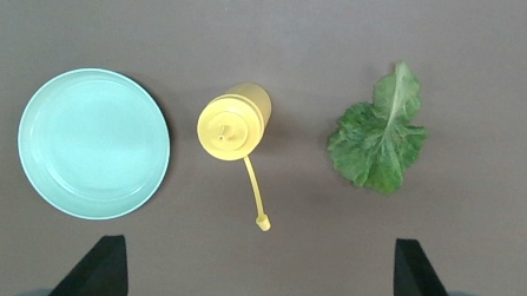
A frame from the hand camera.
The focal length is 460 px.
Relative to the gripper, the yellow squeeze bottle is on the left.
Since the yellow squeeze bottle won't move, the leaf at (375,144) must go to the left in the image to meet it.
